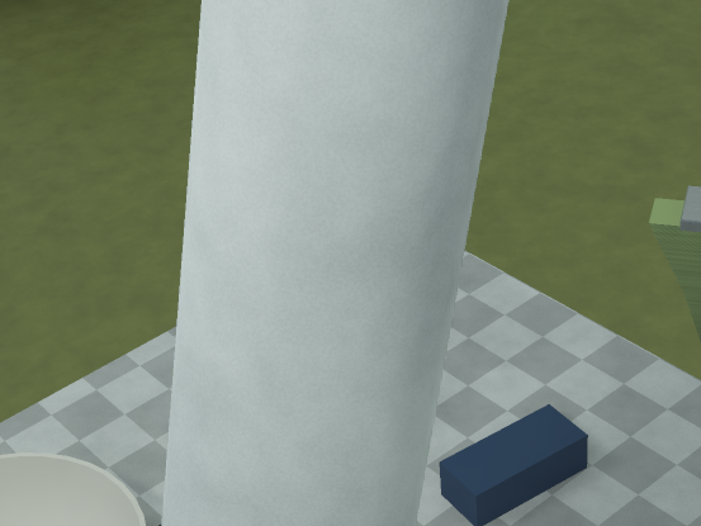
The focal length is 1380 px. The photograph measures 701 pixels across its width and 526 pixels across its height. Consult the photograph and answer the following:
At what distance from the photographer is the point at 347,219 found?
339mm

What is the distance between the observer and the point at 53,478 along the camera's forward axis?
2.588 feet

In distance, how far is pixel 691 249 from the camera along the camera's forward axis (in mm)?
564

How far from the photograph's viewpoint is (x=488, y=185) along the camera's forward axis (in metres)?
2.821

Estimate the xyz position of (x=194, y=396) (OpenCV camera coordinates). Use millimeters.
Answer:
(-43, 37, 380)

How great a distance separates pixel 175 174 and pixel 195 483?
2605mm

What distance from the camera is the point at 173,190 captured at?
290.5cm

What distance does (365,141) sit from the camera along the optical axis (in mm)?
330

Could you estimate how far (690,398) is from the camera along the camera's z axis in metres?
0.865

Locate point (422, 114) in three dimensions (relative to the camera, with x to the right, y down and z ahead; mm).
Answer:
(17, -36, 332)

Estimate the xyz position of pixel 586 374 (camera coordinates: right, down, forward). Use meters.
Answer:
(0.152, 0.072, 0.892)

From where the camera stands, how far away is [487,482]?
30.81 inches

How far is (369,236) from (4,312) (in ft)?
7.709

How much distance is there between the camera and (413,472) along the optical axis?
394mm

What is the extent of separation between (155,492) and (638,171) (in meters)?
2.129
